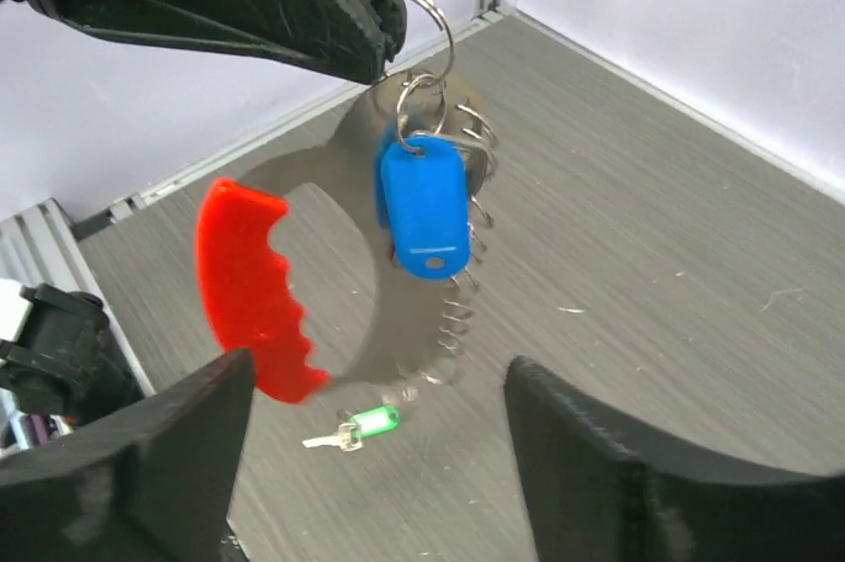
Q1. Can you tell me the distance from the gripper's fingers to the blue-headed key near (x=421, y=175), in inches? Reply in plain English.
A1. The straight-line distance between the gripper tips and the blue-headed key near (x=421, y=175) is 2.1 inches.

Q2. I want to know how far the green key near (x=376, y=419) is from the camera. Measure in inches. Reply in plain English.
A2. From the lens, the green key near (x=376, y=419) is about 18.9 inches away.

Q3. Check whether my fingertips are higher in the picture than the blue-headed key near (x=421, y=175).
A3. No.

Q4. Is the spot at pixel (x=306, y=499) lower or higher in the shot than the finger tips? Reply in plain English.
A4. In the shot, the spot at pixel (x=306, y=499) appears lower than the finger tips.

